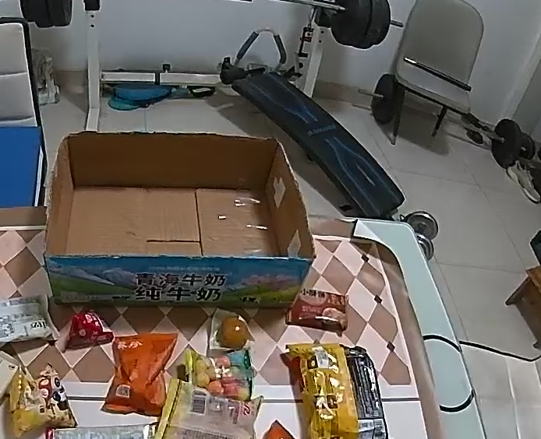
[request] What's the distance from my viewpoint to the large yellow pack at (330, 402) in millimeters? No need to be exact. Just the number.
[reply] 513
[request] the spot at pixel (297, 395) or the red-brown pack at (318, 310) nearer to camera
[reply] spot at pixel (297, 395)
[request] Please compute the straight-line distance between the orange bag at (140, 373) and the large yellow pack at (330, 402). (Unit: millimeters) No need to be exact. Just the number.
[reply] 216
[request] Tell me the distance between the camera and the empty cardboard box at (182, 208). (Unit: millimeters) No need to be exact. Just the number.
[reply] 716
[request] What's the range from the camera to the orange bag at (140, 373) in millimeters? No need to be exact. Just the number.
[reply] 488
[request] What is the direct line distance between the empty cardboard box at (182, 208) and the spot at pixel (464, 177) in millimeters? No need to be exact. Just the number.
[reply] 2151
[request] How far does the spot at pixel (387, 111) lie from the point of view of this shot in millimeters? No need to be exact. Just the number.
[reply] 2508
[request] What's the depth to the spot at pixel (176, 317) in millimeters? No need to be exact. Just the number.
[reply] 577
